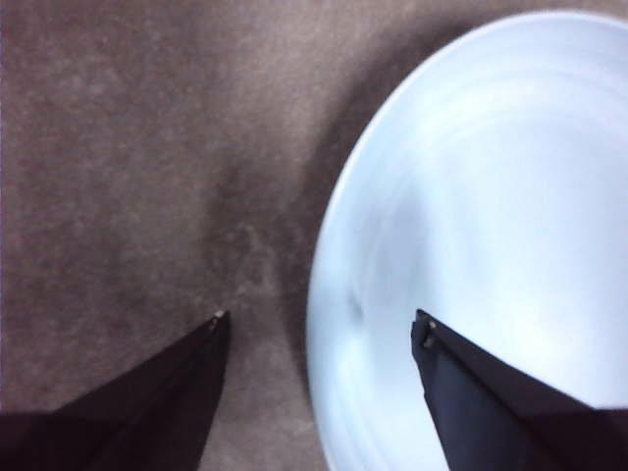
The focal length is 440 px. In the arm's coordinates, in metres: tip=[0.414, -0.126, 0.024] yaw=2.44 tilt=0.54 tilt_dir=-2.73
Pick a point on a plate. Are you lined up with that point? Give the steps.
Plate: at (478, 208)
Going straight down, the gripper lands at: (317, 325)
Error right in the picture ≈ 0.063 m
Error up in the picture ≈ 0.040 m
Picture right, in the arm's axes = (cos(yaw), sin(yaw)) = (cos(2.44), sin(2.44)) = (-0.764, 0.645)
Picture up, in the arm's axes = (-sin(yaw), cos(yaw)) = (-0.645, -0.764)
Move = error right × picture right + error up × picture up = 0.063 × (-0.764, 0.645) + 0.040 × (-0.645, -0.764) = (-0.074, 0.010) m
Goal = tip + move = (0.414, -0.126) + (-0.074, 0.010) = (0.340, -0.116) m
Distance to move = √((-0.074)² + 0.010²) = 0.075 m
Lined up (within 0.02 m)? 0.075 ≥ 0.02, so no
